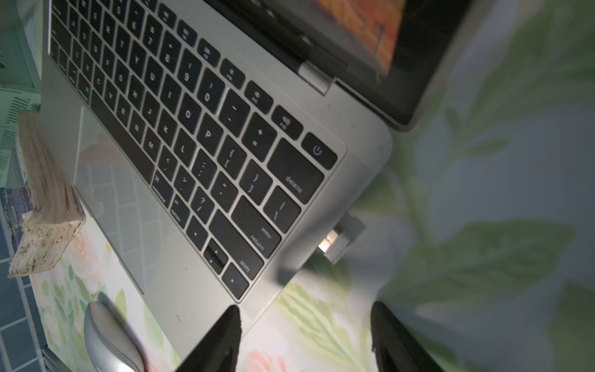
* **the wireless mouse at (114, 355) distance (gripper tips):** 25.1 centimeters
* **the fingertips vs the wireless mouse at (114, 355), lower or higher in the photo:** Higher
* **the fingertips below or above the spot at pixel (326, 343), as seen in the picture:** Above
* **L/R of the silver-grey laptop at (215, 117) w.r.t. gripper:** Left
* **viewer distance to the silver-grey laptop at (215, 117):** 11.3 centimeters
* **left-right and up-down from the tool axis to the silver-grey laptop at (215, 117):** 4.7 centimeters to the left and 7.1 centimeters up
